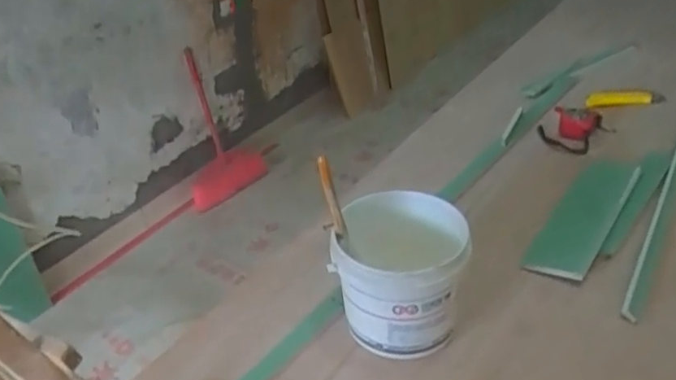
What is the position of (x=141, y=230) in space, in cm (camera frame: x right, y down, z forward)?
(-74.3, 15.4, 231.7)

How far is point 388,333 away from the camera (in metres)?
0.741

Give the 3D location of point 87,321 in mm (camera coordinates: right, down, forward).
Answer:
(-772, 403, 1882)

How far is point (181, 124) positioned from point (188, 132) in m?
0.076

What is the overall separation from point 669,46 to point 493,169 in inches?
27.71

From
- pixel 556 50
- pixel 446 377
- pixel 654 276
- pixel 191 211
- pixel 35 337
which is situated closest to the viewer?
pixel 446 377

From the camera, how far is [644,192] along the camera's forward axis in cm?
100.1

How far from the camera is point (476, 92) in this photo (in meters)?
1.315

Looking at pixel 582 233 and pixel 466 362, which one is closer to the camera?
pixel 466 362

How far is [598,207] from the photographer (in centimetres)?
96.1

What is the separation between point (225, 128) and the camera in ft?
8.971

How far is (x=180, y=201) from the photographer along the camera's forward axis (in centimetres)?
243.2

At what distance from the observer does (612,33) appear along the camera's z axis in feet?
5.209

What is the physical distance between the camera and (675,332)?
784 millimetres

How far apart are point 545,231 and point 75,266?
1783 millimetres

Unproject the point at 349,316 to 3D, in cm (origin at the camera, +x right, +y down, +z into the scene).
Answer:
(1.3, 15.3, 76.4)

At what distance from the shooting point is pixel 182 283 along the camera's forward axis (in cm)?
203.5

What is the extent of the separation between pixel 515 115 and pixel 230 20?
5.610 ft

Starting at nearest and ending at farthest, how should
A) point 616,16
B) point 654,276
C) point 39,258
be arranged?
1. point 654,276
2. point 616,16
3. point 39,258

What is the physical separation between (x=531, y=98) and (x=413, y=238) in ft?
2.212

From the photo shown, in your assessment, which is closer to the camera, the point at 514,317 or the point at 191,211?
the point at 514,317

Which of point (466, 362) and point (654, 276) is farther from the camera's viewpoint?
point (654, 276)

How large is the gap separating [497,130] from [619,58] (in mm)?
483
